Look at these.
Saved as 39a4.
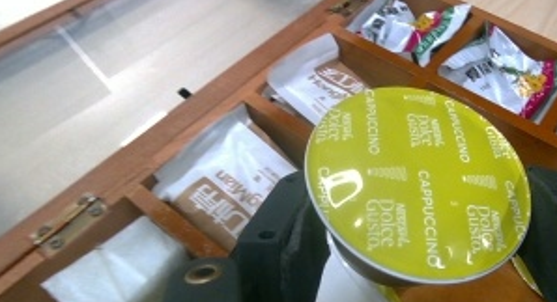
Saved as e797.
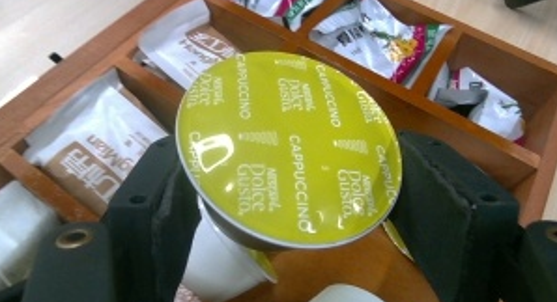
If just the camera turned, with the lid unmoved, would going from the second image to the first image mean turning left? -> Yes
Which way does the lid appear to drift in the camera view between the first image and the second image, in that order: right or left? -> Left
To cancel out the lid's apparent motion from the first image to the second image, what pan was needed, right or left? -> Left
